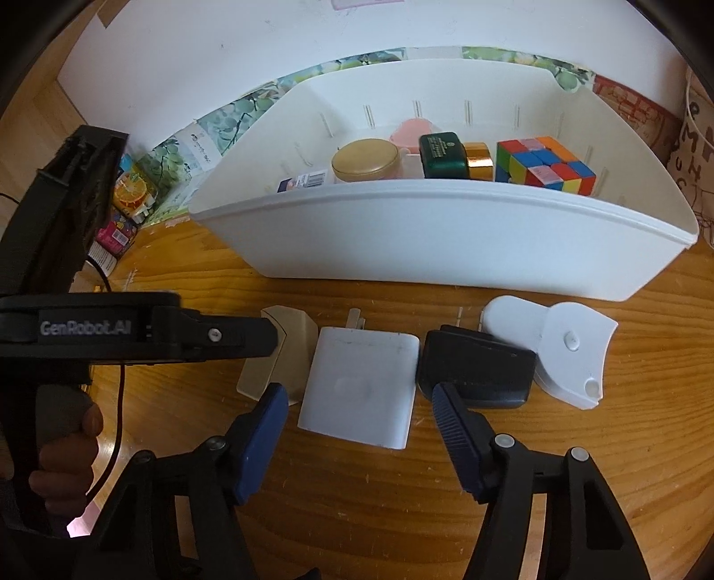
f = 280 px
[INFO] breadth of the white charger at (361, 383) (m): 0.054
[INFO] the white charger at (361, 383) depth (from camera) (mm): 128
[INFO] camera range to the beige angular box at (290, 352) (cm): 15.1
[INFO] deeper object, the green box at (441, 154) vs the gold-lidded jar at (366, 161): gold-lidded jar
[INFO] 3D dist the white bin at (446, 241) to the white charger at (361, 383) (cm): 7.9
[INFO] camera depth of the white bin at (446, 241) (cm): 12.6
